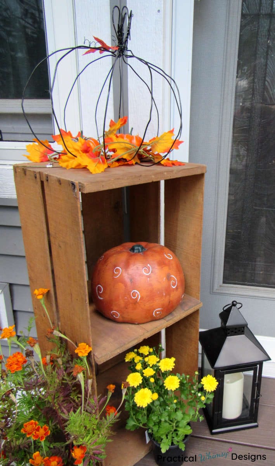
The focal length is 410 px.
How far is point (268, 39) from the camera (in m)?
1.136
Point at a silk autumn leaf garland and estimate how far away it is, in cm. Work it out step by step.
Position in the image: (104, 150)
Endpoints: (25, 154), (178, 147)
Apparent size = sqrt((178 - 25)^2 + (154 - 147)^2) = 153 px
True size: about 35.3 cm
Depth = focal length * true size / apparent size = 410 * 35.3 / 153 = 94.6 cm
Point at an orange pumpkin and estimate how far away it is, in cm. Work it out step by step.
Position in the image: (137, 282)
Endpoints: (91, 290), (184, 275)
Apparent size = sqrt((184 - 91)^2 + (290 - 275)^2) = 94 px
True size: about 21.5 cm
Depth = focal length * true size / apparent size = 410 * 21.5 / 94 = 93.8 cm
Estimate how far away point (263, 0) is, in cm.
111.4
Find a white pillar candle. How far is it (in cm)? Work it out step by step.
Position in the image: (232, 395)
Endpoints: (230, 418), (235, 372)
Apparent size = sqrt((235 - 230)^2 + (418 - 372)^2) = 46 px
True size: about 12.7 cm
Depth = focal length * true size / apparent size = 410 * 12.7 / 46 = 113.2 cm
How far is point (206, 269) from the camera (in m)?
1.378
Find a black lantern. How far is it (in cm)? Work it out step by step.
Position in the image: (232, 372)
Endpoints: (232, 301), (234, 429)
Apparent size = sqrt((234 - 232)^2 + (429 - 301)^2) = 128 px
True size: about 34.7 cm
Depth = focal length * true size / apparent size = 410 * 34.7 / 128 = 111.1 cm
